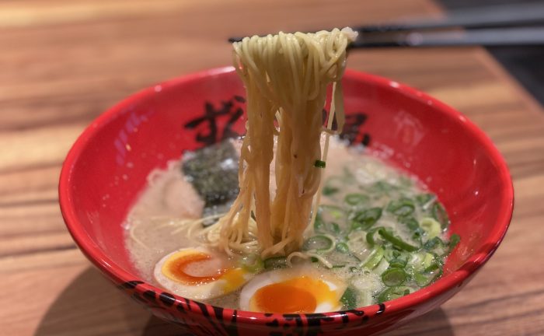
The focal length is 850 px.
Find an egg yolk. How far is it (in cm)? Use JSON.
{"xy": [292, 296], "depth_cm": 38.2}
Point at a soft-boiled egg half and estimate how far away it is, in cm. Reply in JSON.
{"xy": [293, 291], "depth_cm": 38.5}
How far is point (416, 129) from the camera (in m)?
0.475
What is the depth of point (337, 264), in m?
0.407
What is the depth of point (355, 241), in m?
0.425
